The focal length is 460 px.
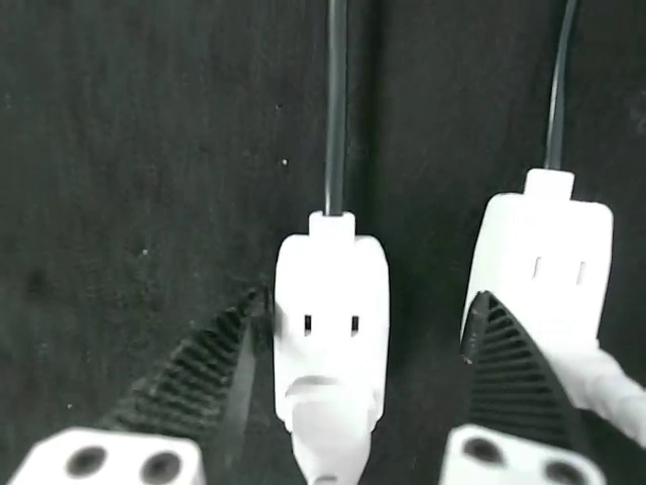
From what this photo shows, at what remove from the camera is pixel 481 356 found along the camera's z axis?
0.102 meters

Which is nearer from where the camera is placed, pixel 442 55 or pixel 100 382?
pixel 442 55

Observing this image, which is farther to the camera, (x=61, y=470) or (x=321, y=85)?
(x=321, y=85)

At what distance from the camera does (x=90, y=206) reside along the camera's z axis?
134mm

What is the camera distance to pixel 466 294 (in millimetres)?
136

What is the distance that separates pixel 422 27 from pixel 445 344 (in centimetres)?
9.0

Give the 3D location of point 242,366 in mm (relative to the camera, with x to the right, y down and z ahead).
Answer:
(-17, 29, 102)

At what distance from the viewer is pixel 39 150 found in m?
0.131

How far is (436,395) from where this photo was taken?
142mm

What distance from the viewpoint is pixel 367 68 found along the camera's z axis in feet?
0.409

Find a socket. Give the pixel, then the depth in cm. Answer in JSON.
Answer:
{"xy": [332, 345], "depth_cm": 11.0}

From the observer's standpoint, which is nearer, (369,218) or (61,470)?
(61,470)

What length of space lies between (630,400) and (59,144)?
0.154 meters

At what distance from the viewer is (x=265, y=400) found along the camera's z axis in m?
0.144

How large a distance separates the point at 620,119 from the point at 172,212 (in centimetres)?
12.8

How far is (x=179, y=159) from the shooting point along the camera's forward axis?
130 millimetres

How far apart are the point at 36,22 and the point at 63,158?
37 millimetres

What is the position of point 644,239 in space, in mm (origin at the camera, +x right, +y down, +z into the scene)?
(94, 1, 132)
